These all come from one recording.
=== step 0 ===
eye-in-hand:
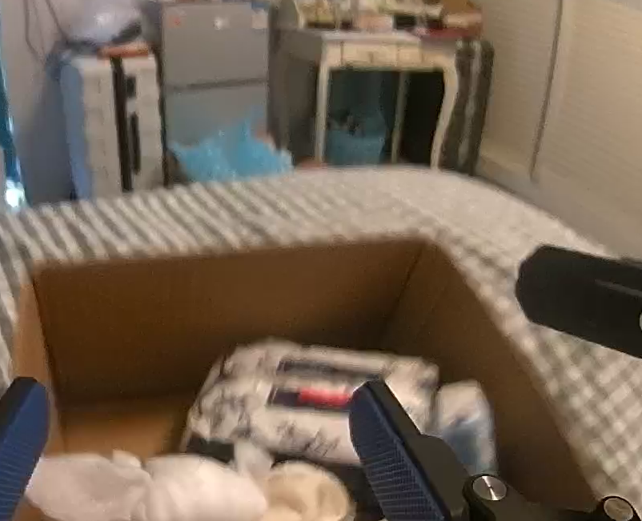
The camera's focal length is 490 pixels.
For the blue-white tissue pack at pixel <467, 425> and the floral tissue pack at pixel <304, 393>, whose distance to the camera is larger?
floral tissue pack
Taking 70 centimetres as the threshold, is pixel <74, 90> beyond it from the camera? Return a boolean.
True
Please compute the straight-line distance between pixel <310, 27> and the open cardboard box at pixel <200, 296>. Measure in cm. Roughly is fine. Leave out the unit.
182
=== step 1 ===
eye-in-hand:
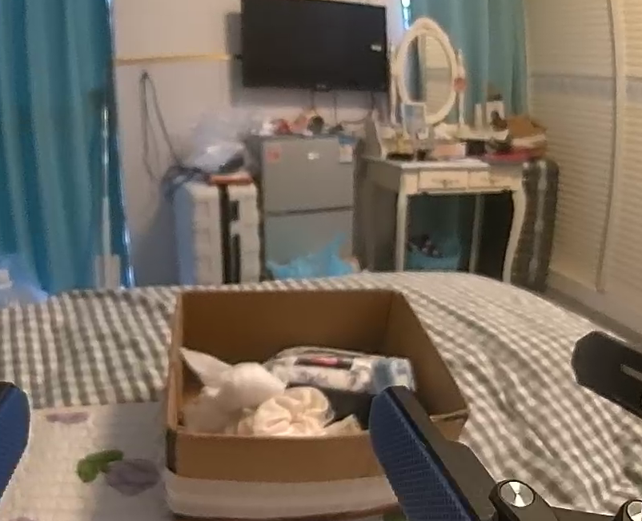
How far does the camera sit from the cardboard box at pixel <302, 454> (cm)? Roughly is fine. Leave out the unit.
30
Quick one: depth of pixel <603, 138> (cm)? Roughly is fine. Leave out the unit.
220
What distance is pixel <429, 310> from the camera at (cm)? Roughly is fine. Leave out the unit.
67
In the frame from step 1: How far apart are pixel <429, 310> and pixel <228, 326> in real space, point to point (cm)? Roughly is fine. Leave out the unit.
32
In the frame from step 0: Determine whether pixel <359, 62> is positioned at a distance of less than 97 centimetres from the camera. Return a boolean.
False
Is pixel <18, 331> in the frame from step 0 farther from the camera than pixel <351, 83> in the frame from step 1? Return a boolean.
False
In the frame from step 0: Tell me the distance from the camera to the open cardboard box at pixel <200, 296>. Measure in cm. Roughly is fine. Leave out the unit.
24
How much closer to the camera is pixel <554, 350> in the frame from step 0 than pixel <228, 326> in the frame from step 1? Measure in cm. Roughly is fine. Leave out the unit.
10
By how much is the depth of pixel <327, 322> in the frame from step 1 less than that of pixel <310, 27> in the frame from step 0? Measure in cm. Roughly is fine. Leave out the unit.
131
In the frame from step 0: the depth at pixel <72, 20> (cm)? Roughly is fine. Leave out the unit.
146
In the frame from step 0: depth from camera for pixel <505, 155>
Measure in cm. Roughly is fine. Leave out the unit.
245
